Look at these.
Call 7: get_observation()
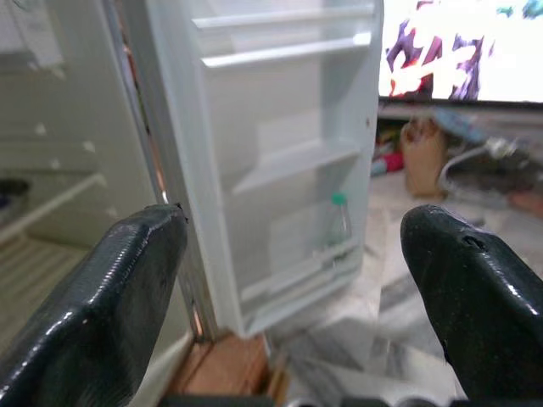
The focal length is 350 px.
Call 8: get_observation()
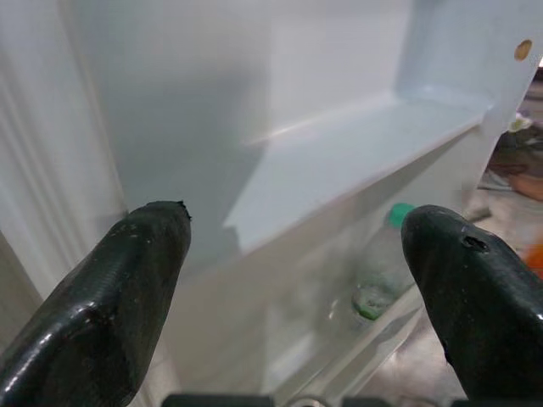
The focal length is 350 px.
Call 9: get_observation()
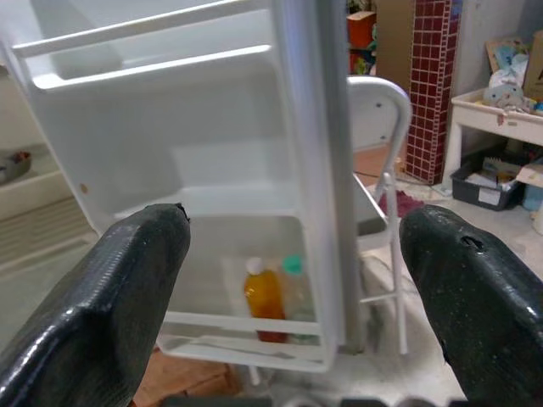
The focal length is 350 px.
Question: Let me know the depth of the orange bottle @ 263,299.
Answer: 63.6 centimetres

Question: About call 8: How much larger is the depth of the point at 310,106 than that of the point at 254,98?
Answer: 4.2 centimetres

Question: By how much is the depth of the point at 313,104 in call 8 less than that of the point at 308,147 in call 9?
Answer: 14.8 centimetres

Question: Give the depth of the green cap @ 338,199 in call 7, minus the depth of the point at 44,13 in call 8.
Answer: 71.7 centimetres

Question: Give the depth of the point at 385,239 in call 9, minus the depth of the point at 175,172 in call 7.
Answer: 21.6 centimetres

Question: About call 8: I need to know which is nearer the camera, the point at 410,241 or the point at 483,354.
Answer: the point at 483,354

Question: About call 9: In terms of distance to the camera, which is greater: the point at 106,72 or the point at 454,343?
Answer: the point at 106,72

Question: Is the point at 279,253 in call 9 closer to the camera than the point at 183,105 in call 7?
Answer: no

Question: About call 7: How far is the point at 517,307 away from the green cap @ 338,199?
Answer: 73.4 centimetres

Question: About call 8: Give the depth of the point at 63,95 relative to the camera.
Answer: 7.9 centimetres

